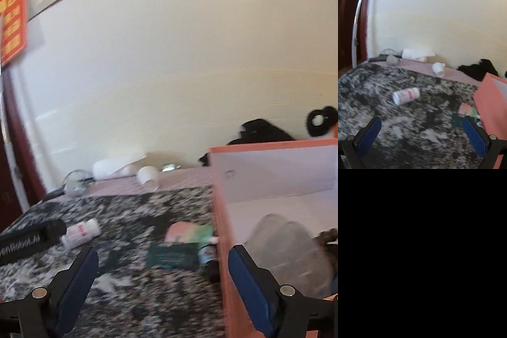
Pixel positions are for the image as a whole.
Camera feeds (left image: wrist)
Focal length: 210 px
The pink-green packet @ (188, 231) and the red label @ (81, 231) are 20.8cm apart.
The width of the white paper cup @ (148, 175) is 6.3cm.
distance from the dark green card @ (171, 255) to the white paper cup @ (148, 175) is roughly 27.4cm
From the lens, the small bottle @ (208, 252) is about 30.2cm away.
